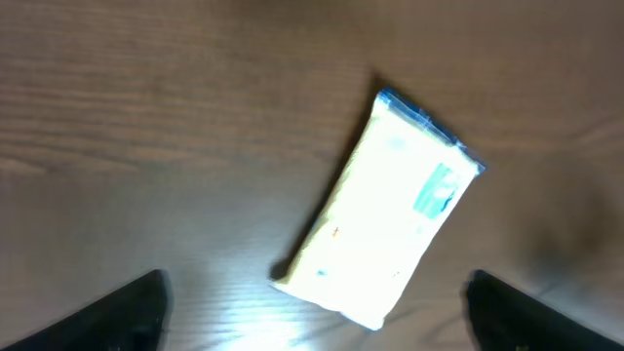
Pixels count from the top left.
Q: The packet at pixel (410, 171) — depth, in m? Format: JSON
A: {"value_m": 0.307}
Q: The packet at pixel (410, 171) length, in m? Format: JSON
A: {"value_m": 0.215}
